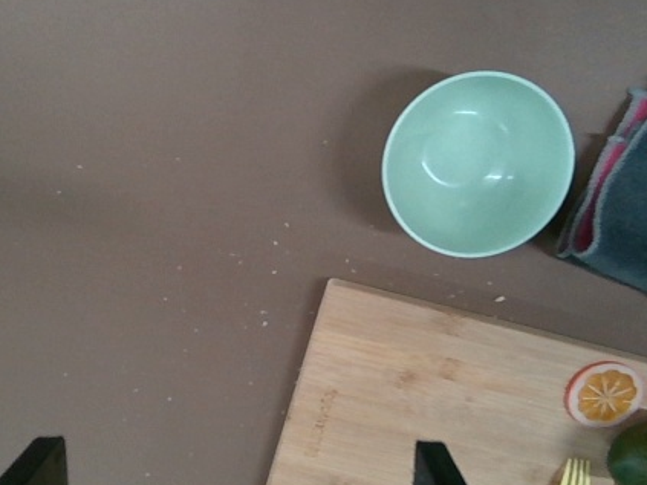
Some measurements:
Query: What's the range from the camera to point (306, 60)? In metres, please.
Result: Around 0.409 m.
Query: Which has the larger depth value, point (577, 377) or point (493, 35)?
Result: The farther one is point (577, 377).
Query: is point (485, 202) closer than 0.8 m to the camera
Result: yes
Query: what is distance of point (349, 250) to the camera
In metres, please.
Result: About 0.453 m from the camera.
